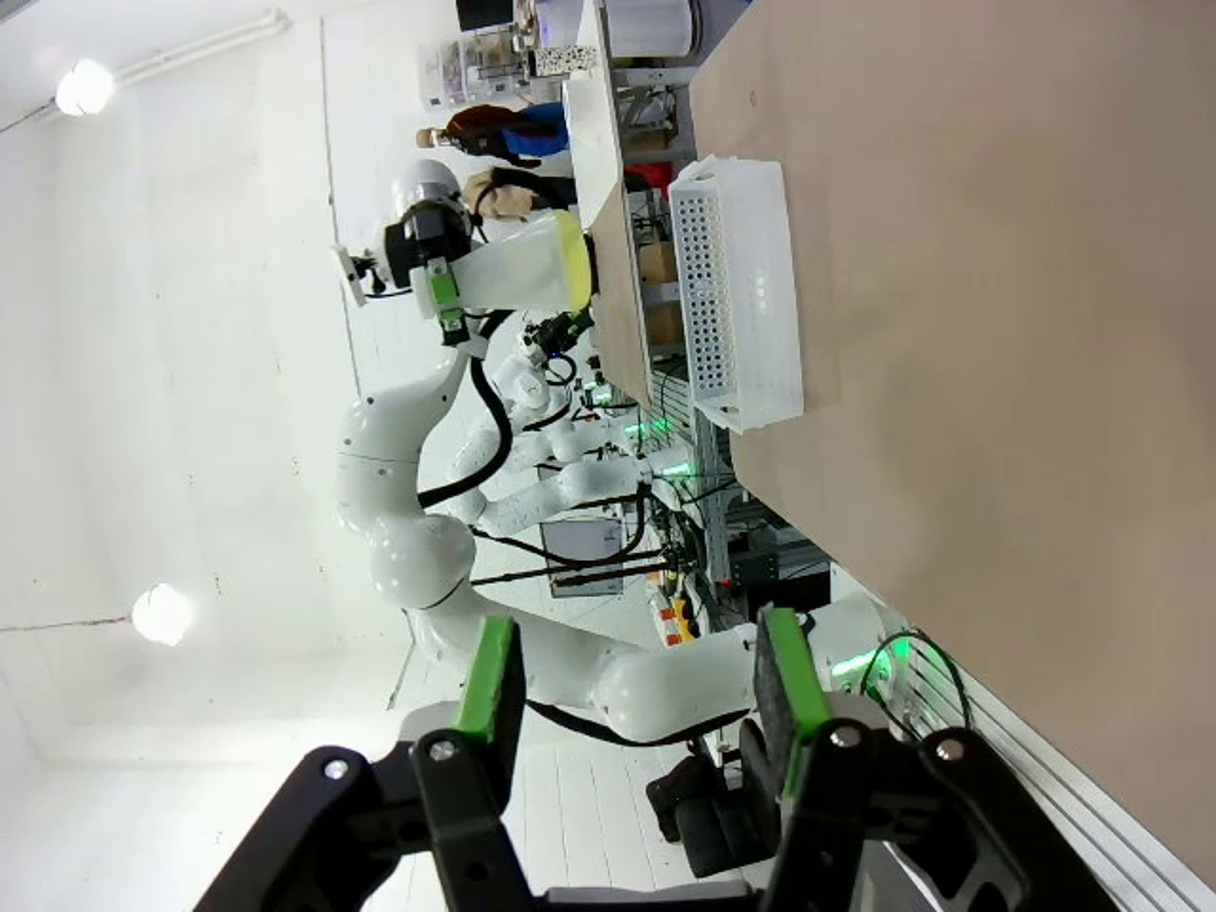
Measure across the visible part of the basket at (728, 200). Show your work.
Real size ~ 27.5 cm
Opposite edges: (723, 161), (752, 427)
Size in the image = sqrt((752 - 723)**2 + (427 - 161)**2) = 268 px
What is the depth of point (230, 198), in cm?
372.7
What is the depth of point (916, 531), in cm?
50.9
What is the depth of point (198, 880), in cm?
265.8
